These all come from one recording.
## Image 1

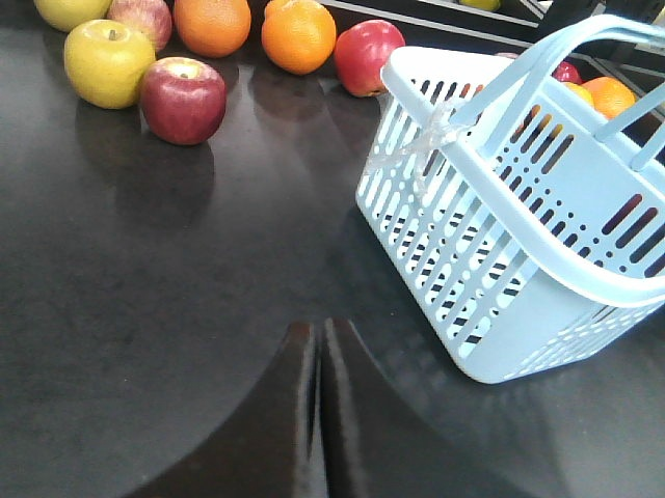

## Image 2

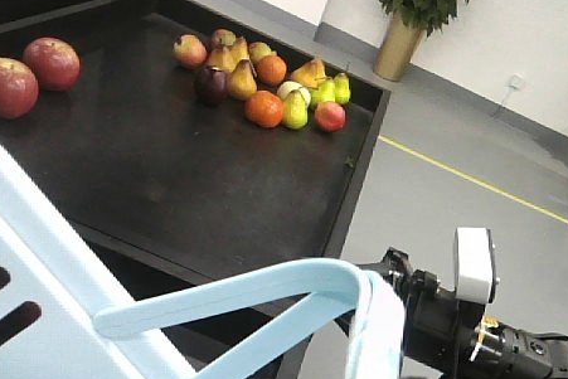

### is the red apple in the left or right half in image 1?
Left.

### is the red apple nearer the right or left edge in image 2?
Left.

